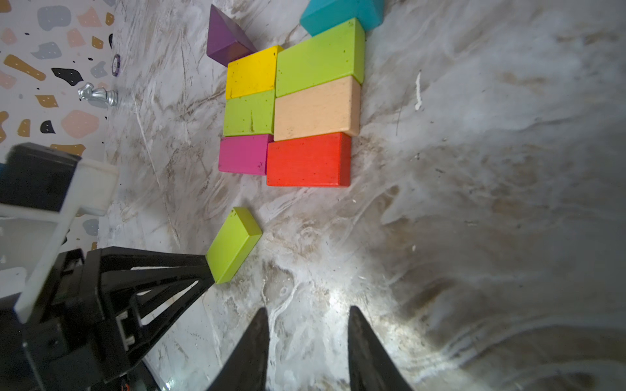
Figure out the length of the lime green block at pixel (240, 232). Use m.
I'd guess 0.064 m.
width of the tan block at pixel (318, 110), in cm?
Around 2.9 cm across.
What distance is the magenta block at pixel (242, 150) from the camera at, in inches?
It's about 6.9 in away.
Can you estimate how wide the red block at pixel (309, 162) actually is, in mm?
Just about 29 mm.
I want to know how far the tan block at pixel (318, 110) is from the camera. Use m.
Depth: 0.134 m.
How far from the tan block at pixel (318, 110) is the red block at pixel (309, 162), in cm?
Roughly 3.0 cm in a straight line.
